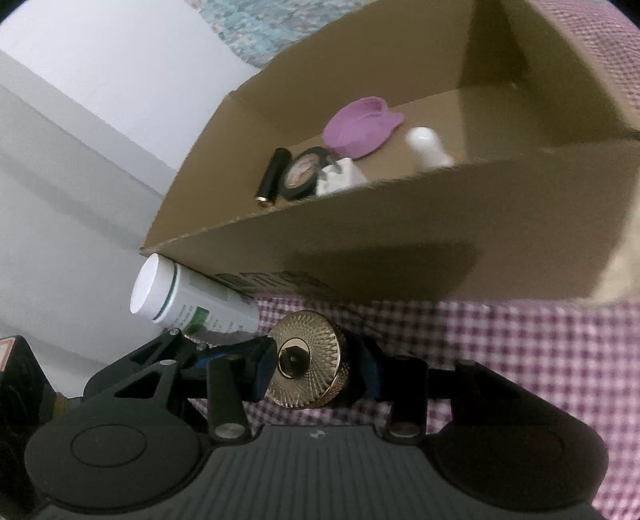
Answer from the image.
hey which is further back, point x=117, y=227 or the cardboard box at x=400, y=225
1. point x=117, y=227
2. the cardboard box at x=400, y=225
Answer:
1
